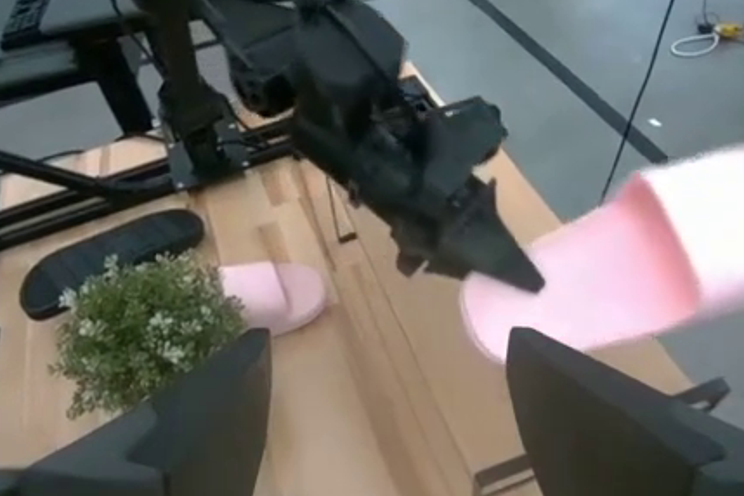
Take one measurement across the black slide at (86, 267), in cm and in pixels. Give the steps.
Physical size ~ 25.0 cm
Edges: (19, 301), (193, 215)
Size in the image = sqrt((193 - 19)**2 + (301 - 215)**2) = 194 px
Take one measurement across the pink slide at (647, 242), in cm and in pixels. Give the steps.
Physical size ~ 9.9 cm
Edges: (629, 181), (672, 326)
Size in the image = sqrt((672 - 629)**2 + (326 - 181)**2) = 151 px
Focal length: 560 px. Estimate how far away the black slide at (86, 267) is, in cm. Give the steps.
Depth = focal length * physical size / size in the image = 560 * 25.0 / 194 = 72.2 cm
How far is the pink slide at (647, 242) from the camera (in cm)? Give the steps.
Depth = focal length * physical size / size in the image = 560 * 9.9 / 151 = 36.7 cm
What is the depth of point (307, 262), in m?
0.77
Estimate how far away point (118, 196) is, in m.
0.87
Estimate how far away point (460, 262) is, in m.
0.38
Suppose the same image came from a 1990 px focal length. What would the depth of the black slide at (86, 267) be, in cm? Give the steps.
Depth = focal length * physical size / size in the image = 1990 * 25.0 / 194 = 256.4 cm
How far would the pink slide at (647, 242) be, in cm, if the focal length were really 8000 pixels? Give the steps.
Depth = focal length * physical size / size in the image = 8000 * 9.9 / 151 = 524.5 cm
